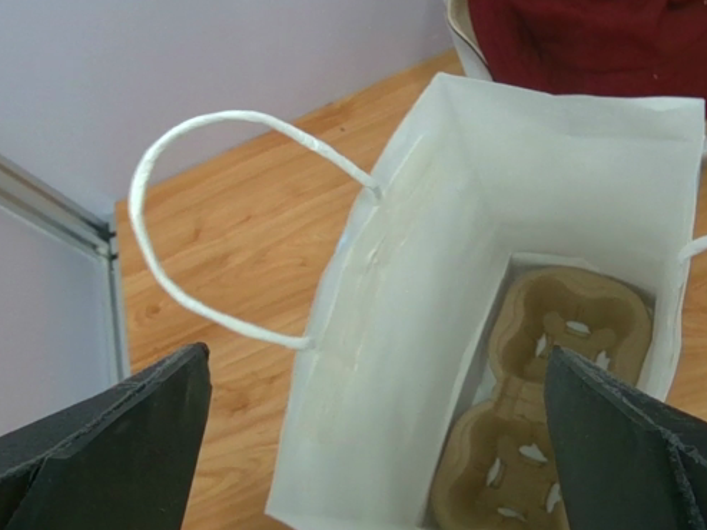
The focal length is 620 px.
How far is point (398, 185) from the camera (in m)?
0.293
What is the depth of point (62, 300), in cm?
63.5
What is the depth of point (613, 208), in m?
0.351
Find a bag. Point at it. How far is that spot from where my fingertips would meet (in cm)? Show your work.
Where the fingertips would meet: at (375, 360), depth ≈ 14.9 cm
Bag: at (524, 178), depth ≈ 35.3 cm
Ahead = object depth − fingertip depth = 35.3 − 14.9 = 20.4 cm
Right of the fingertips ≈ 8.3 cm
Down from the fingertips ≈ -7.9 cm
Total distance = √(ahead² + right² + down²) = √(20.4² + 8.3² + (-7.9)²) = 23.4 cm
